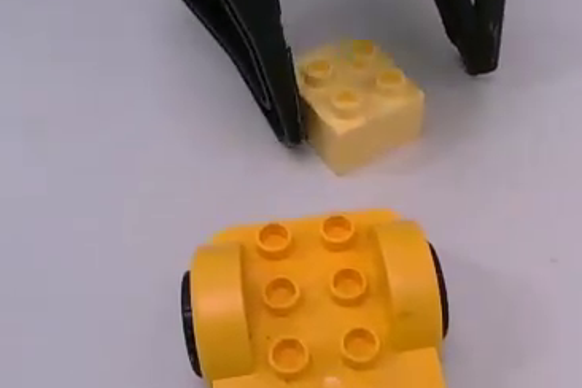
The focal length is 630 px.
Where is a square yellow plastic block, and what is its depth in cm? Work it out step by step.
Pixel: (364, 104)
Endpoints: (331, 46), (384, 153)
Size in pixels = sqrt((384 - 331)^2 + (153 - 46)^2) = 119 px
True size: about 3.8 cm
Distance from the camera = focal length * true size / size in pixels = 630 * 3.8 / 119 = 20.1 cm
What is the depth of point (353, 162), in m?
0.20
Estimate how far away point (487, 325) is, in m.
0.17
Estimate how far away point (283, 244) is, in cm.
15.3
